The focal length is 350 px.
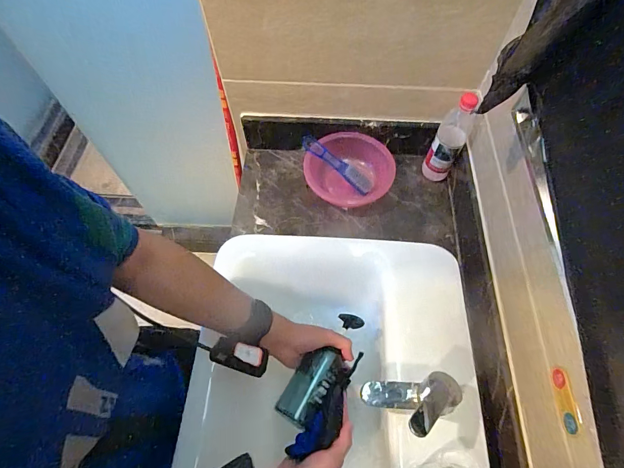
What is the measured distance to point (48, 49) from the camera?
0.831m

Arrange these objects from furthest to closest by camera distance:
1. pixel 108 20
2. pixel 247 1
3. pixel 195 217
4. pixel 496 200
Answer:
1. pixel 195 217
2. pixel 108 20
3. pixel 496 200
4. pixel 247 1

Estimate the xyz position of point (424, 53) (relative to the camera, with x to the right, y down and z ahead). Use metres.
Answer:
(0.212, -0.340, 0.658)

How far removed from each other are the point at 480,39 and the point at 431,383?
1.938 feet

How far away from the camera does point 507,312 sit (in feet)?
1.873

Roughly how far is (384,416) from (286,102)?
636 mm

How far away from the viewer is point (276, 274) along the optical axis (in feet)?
2.184

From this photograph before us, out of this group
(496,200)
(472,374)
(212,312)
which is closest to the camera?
(212,312)

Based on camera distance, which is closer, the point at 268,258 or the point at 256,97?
the point at 268,258

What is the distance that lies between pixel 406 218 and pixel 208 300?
502mm

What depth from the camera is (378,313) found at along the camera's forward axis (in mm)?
631

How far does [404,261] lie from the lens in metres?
0.638

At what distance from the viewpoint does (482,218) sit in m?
0.689

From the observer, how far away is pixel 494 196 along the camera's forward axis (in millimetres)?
682

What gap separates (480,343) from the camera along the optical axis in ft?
1.933

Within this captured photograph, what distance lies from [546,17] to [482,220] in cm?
40.5

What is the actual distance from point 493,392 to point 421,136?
0.543 metres

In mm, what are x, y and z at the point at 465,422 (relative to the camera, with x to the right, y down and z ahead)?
(223, 272, 503)

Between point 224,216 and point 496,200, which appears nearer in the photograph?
point 496,200

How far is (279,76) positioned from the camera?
728 millimetres

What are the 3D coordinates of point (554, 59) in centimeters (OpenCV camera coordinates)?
(26.8, -19.2, 37.9)

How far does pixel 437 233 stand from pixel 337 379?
1.365 feet

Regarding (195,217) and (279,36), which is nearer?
(279,36)
